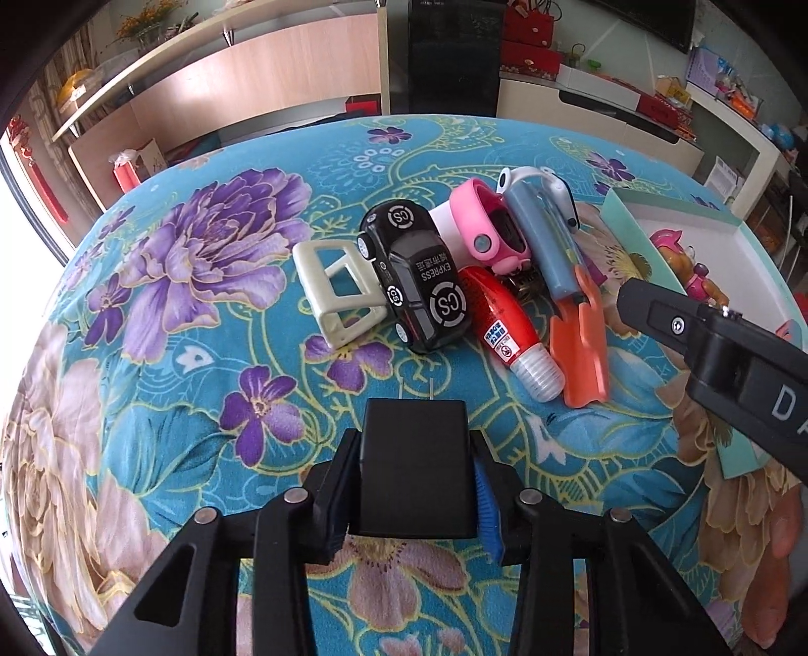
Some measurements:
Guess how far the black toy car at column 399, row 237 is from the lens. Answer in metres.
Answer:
0.125 m
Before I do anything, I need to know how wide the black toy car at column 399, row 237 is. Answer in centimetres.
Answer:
3.4 cm
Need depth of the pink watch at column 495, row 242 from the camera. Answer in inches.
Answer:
4.9 in
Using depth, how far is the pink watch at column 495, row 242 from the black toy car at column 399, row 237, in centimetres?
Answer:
4.1 cm
